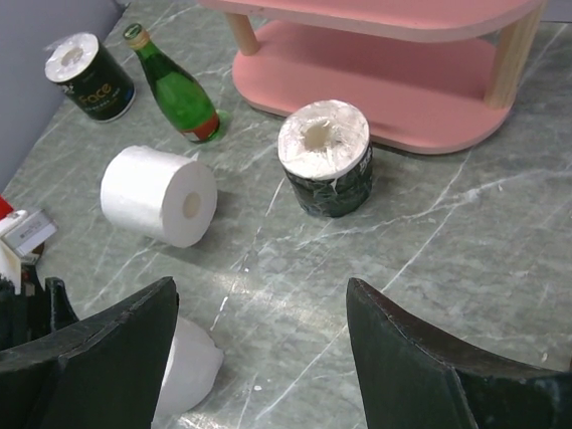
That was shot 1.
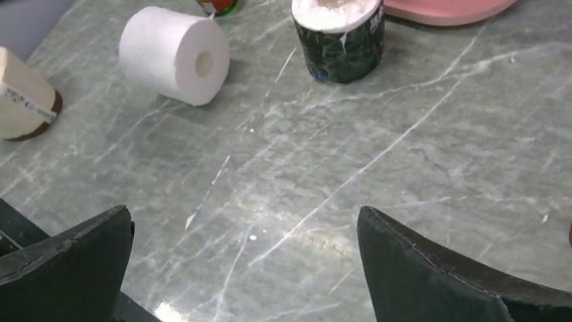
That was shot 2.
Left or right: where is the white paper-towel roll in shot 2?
Left

